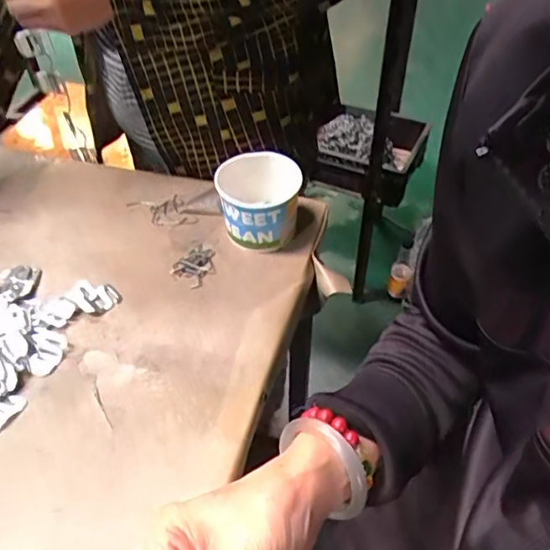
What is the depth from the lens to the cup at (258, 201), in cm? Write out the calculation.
Edge pixels: (258, 151), (258, 250)
Physical size across the view ≈ 11.1 cm
Size in the image = 250 − 151 = 99 px
Focal length ≈ 540 px
Depth = focal length × physical size / size in the image = 540 × 11.1 / 99 = 60.5 cm
